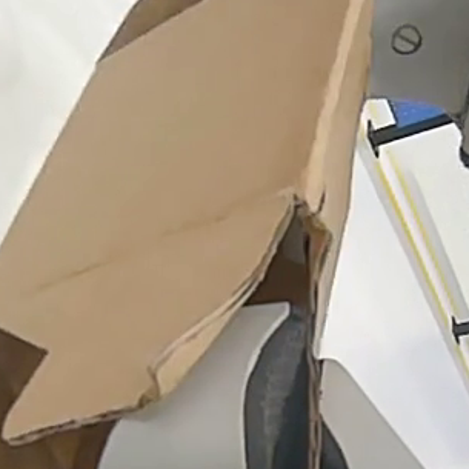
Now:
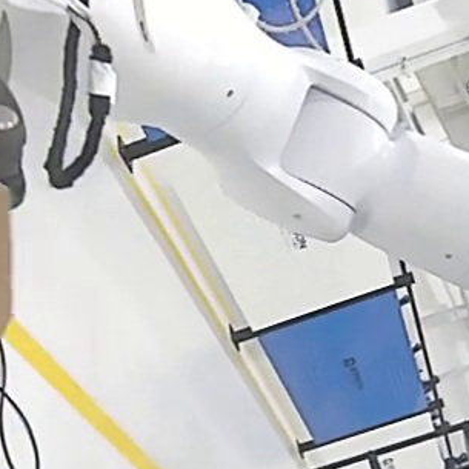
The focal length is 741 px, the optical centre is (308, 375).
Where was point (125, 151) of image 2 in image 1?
[373, 136]
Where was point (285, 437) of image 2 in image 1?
out of view
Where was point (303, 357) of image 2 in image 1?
out of view
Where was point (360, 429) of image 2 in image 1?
out of view
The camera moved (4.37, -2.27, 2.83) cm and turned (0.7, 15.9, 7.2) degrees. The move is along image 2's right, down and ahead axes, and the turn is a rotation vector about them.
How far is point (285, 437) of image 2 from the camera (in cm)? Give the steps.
Match in image 1: out of view, so can't triangulate
Depth by eye ~ 444.3 cm
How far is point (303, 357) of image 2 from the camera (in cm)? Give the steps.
Match in image 1: out of view, so can't triangulate
Depth by eye ~ 404.8 cm
